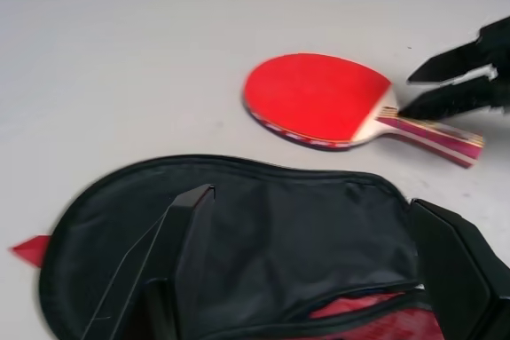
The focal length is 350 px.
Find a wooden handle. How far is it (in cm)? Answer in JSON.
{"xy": [458, 145], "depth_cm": 32.5}
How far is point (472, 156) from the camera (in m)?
0.323
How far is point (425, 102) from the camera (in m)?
0.323
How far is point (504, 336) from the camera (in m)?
0.080
